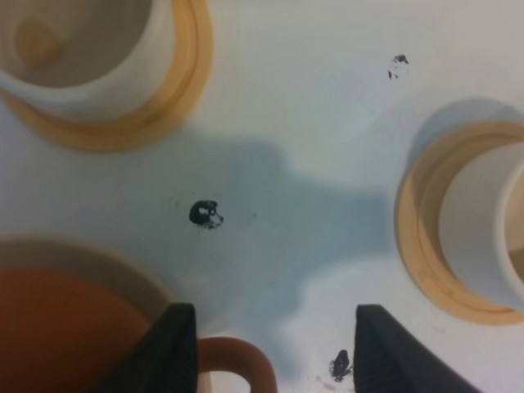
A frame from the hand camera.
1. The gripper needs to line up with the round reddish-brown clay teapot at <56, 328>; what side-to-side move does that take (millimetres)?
left: 52 millimetres
